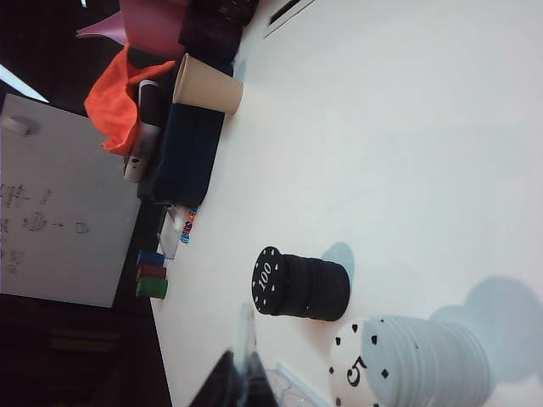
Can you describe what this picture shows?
A sideways view of a white table with stacks of black and white poker chips, a paper cup, an orange cloth and other items on it, and a whiteboard in the background.
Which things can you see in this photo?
I can see a stack of black chips, a stack of white chips, a tan paper cup, an orange cloth, a dark box, some small colored blocks, a white table and a whiteboard.
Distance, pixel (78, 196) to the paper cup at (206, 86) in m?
About 1.6 m.
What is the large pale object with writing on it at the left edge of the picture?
It is a whiteboard with marker writing on it.
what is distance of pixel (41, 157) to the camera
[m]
About 1.8 m.
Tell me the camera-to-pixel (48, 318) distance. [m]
About 2.8 m.
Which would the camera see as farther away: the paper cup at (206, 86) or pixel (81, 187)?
Pixel (81, 187).
